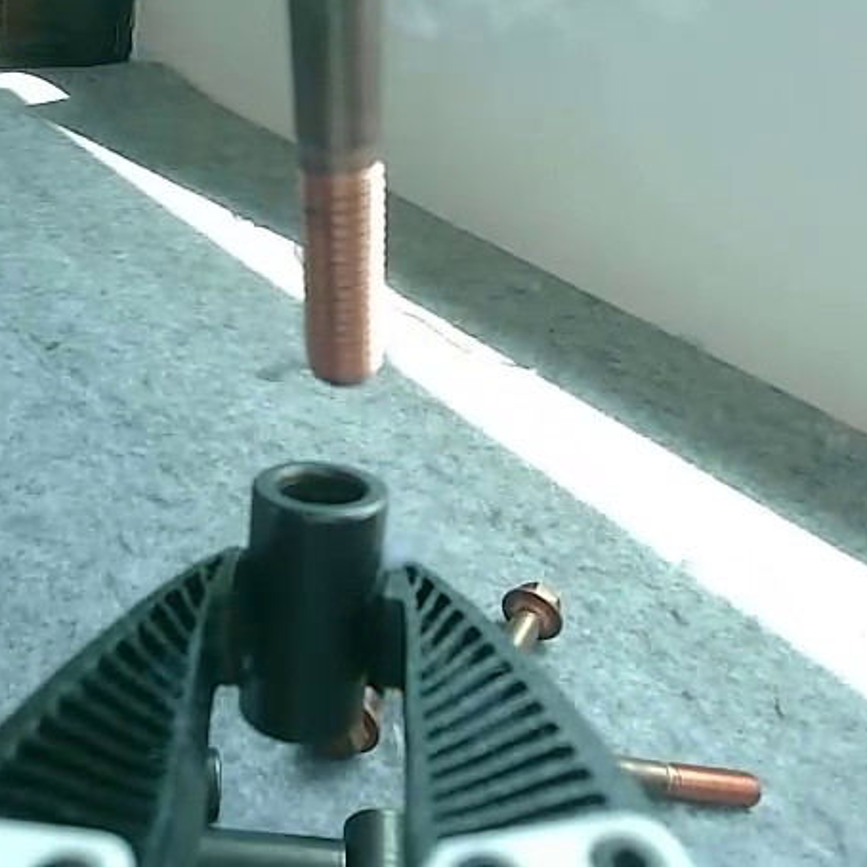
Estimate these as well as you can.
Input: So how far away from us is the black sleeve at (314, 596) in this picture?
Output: Around 11.8 cm.
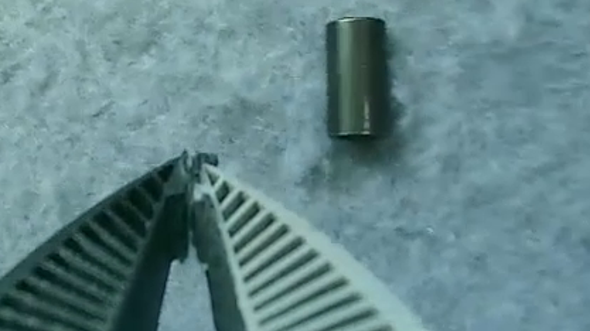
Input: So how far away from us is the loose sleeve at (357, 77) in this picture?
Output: Around 18.4 cm.
